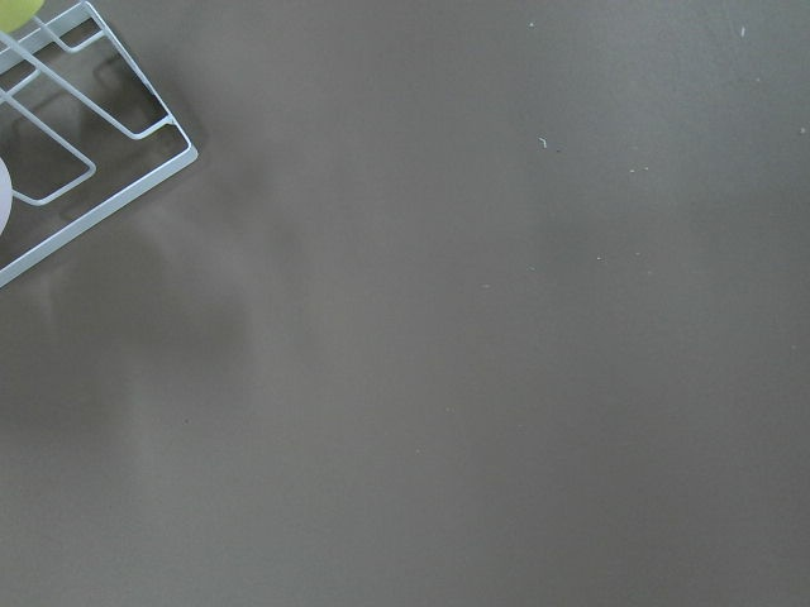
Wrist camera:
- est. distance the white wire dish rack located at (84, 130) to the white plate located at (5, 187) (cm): 8
